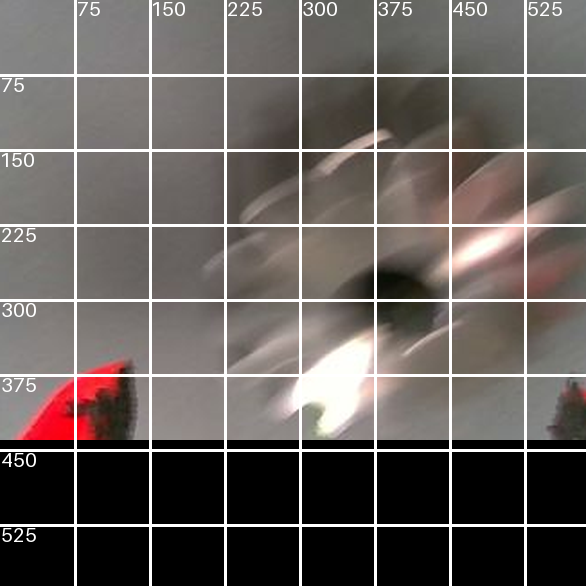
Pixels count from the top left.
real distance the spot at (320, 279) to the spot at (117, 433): 3.2 centimeters
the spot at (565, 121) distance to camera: 11.7 centimeters
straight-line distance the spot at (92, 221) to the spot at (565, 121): 8.2 centimeters
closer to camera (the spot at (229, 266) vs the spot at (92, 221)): The spot at (229, 266)
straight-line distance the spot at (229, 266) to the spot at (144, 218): 3.4 centimeters
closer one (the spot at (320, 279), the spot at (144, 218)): The spot at (320, 279)
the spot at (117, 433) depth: 7.9 centimeters
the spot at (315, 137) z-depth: 11.5 centimeters
